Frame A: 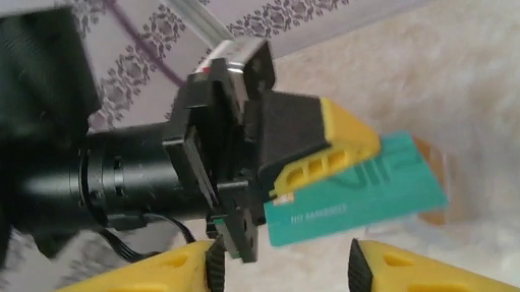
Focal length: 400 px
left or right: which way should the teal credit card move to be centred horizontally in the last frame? left
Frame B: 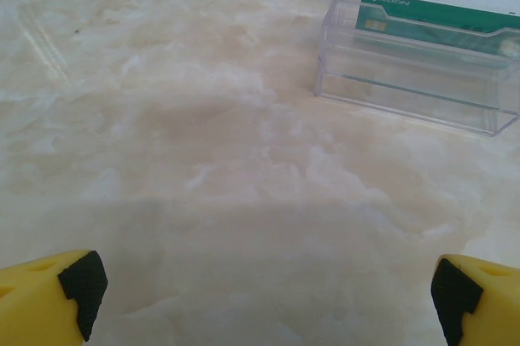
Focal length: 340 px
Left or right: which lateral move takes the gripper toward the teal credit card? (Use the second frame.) right
